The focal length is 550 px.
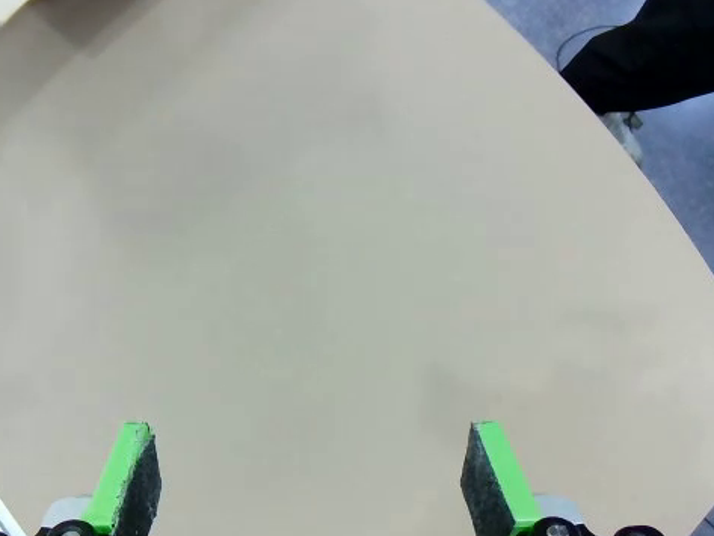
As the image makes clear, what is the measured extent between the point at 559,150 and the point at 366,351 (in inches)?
9.25

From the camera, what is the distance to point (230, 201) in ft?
1.324

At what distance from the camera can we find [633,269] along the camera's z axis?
1.391 feet

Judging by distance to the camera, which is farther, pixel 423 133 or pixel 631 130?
pixel 631 130

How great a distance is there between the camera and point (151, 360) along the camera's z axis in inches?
14.87

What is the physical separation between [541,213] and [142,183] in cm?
31.4

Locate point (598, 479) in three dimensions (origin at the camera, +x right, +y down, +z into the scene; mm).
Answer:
(198, 166, 389)

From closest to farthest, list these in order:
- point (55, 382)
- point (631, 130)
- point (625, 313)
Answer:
1. point (55, 382)
2. point (625, 313)
3. point (631, 130)

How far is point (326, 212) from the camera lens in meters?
0.405

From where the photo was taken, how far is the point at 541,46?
1.427 meters

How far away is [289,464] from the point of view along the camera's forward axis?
373 millimetres

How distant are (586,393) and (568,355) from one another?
0.034 metres

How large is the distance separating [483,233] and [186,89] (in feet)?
0.861

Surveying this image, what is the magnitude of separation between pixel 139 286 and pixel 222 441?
13.1cm

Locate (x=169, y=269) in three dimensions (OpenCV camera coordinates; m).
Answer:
(-0.139, 0.000, 0.391)

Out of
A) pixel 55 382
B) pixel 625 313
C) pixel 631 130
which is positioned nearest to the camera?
pixel 55 382

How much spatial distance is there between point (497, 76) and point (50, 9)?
41.9cm

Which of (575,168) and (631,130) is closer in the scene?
(575,168)

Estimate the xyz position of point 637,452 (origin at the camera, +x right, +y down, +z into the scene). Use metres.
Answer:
(0.236, 0.148, 0.396)

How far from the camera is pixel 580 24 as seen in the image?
145.8 centimetres

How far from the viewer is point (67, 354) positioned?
37.3 cm

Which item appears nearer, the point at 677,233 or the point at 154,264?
the point at 154,264

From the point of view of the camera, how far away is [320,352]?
1.276 ft
